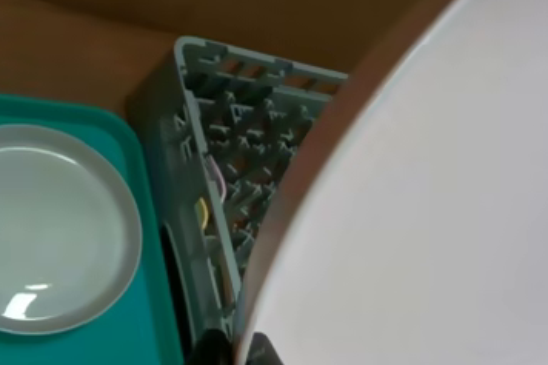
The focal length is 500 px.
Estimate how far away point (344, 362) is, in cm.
11.4
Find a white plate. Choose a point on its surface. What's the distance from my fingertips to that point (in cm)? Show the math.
Where the fingertips would meet: pixel (228, 352), depth ~ 9.5 cm
White plate: pixel (25, 217), depth ~ 42.8 cm
Ahead = object depth - fingertip depth = 42.8 - 9.5 = 33.3 cm
Right of the fingertips ~ -17.8 cm
Down from the fingertips ~ 0.3 cm
Distance = sqrt(ahead**2 + right**2 + down**2) = sqrt(33.3**2 + (-17.8)**2 + 0.3**2) = 37.8 cm
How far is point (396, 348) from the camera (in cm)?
12.1
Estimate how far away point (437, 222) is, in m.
0.110
